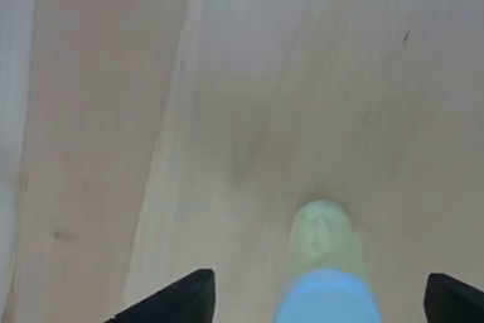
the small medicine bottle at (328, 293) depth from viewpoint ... 9.7 cm.
